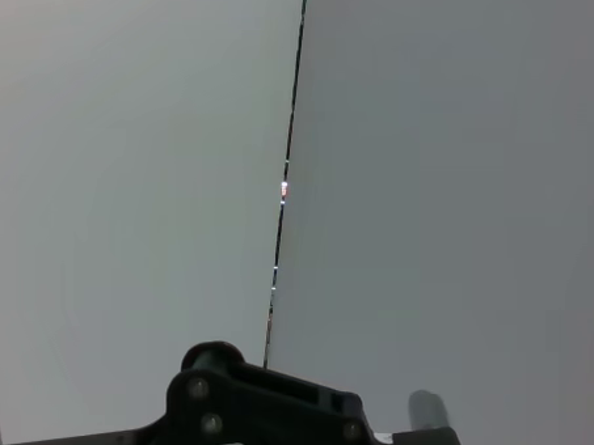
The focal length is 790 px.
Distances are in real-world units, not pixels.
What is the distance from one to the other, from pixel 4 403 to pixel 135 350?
131mm

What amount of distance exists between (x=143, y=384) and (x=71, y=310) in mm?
106

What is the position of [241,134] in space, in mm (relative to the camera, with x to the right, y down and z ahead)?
(-60, -97, 866)

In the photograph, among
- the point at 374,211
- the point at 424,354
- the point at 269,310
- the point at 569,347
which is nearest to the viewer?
the point at 569,347

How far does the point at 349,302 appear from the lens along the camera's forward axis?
77.5 centimetres

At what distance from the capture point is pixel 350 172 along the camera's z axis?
80.7 cm

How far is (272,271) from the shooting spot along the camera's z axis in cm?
87.8

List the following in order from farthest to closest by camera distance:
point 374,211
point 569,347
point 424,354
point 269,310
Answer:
1. point 269,310
2. point 374,211
3. point 424,354
4. point 569,347

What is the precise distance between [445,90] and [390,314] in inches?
8.20

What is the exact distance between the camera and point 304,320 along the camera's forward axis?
828 mm

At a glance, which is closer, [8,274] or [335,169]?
[8,274]

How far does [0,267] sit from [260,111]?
326 mm

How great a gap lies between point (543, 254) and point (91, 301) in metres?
0.417

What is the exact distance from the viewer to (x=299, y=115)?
0.899 metres

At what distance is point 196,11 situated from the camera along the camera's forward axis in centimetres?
84.4

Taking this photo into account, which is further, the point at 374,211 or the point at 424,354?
the point at 374,211

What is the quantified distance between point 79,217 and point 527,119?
0.418 m

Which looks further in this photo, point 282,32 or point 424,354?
point 282,32

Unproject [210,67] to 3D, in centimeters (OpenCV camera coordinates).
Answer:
(-9.3, -16.8, 84.9)

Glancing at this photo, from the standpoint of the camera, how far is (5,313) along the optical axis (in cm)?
72.0

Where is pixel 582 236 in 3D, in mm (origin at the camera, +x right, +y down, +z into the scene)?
(204, 10, 584)

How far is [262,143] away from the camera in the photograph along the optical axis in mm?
881

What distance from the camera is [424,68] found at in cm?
74.6
